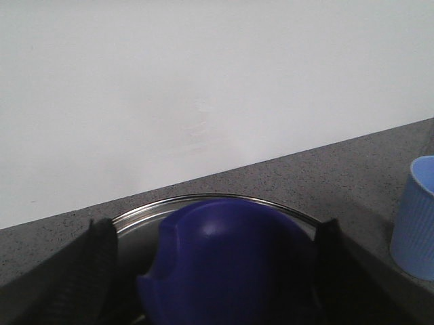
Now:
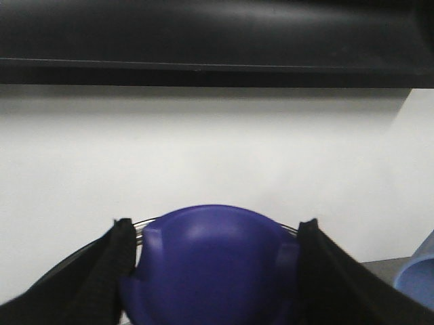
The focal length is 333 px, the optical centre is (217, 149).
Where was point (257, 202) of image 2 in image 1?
[110, 97]
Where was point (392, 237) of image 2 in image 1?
[288, 128]
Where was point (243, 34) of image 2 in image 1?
out of view
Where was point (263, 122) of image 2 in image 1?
out of view
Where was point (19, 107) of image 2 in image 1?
out of view
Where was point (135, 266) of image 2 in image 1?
on the gripper
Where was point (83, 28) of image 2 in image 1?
out of view
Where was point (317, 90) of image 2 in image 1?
out of view
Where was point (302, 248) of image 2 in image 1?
on the gripper
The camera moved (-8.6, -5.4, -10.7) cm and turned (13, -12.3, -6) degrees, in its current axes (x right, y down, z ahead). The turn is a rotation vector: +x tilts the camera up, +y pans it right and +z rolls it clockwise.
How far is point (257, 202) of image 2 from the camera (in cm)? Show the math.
In image 1: (110, 97)
Lens distortion: small
Without the rotation = (110, 97) rotated by (-13, 12.3, 6) degrees = (188, 167)
Disparity in x = 188 − 257 = -69 px
Pixels from centre = 188 − 217 = -29 px
Depth = (focal length × move right − pixels from centre × move ahead) ÷ disparity = (333 × (-8.6) − (-29) × (-10.7)) ÷ (-69) = (-2863.8 − 310.3) ÷ (-69) = -3174.1 ÷ (-69) = 46.0 cm
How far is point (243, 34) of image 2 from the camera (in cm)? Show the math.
In image 1: out of view, so can't triangulate
Estimated depth ≈ 32.9 cm
